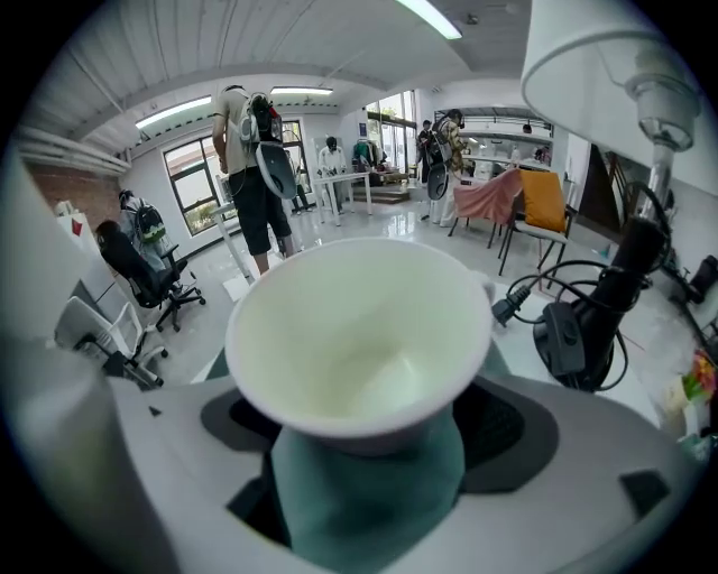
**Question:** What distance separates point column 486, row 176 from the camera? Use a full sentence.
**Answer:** The picture puts point column 486, row 176 at a depth of 2.14 metres.

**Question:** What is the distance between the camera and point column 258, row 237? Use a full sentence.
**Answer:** The z-distance from the camera to point column 258, row 237 is 1.14 metres.

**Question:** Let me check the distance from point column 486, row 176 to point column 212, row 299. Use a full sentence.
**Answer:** distance from point column 486, row 176 to point column 212, row 299 is roughly 4.22 metres

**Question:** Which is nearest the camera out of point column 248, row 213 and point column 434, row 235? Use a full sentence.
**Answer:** Of point column 434, row 235 and point column 248, row 213, the one nearer the lens is point column 248, row 213.

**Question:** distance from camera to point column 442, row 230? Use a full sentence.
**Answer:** In camera coordinates, point column 442, row 230 has a depth of 2.02 metres.

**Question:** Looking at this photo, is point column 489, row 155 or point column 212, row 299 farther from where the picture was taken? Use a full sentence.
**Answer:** Between point column 489, row 155 and point column 212, row 299, the greater distance from the camera belongs to point column 489, row 155.

